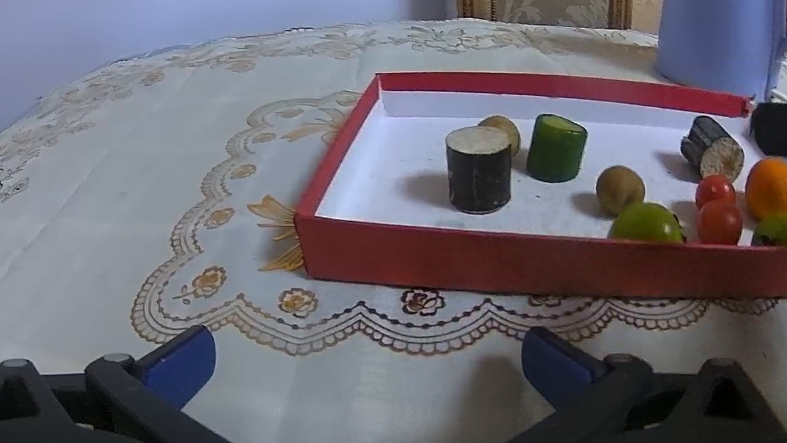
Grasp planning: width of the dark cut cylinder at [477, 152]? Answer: 3.1cm
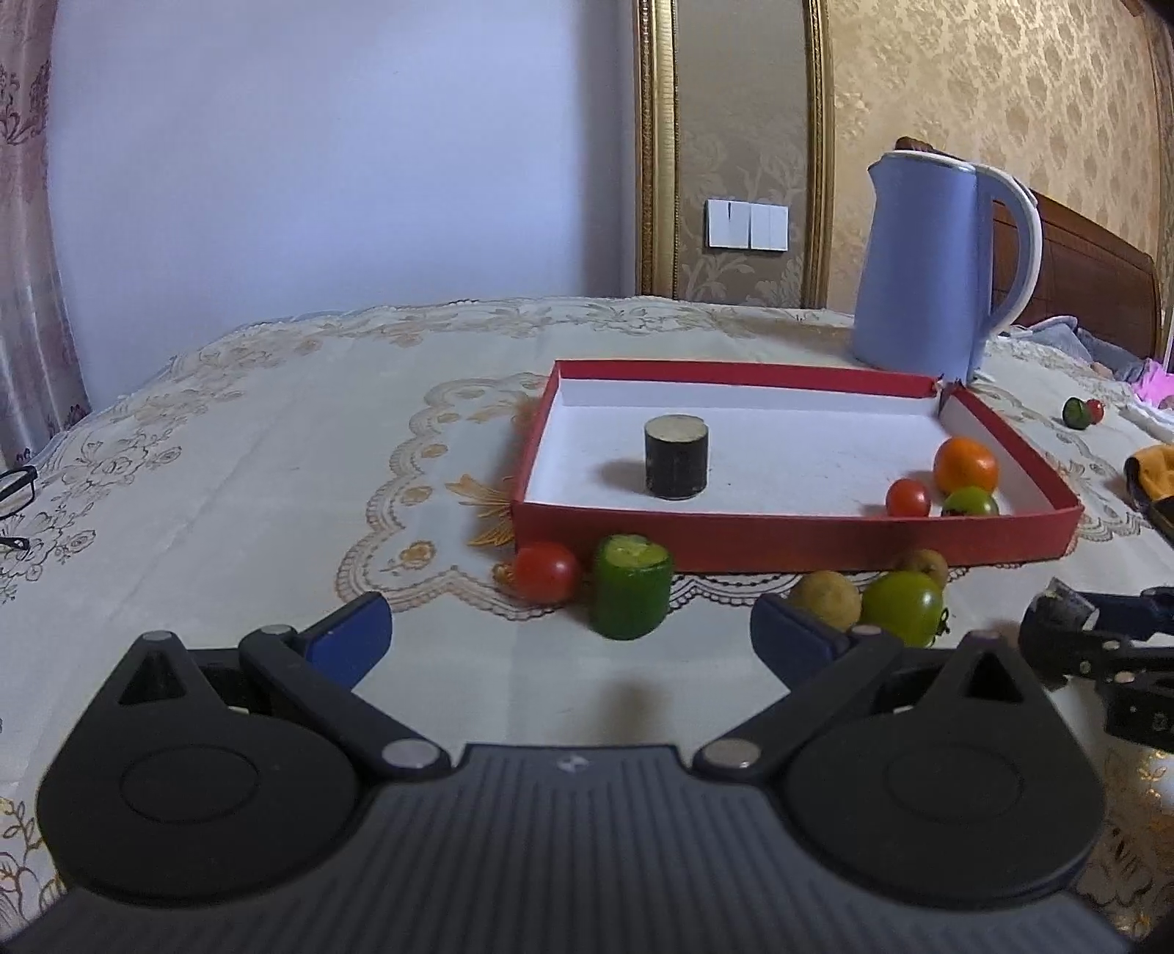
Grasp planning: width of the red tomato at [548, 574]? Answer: 2.7cm
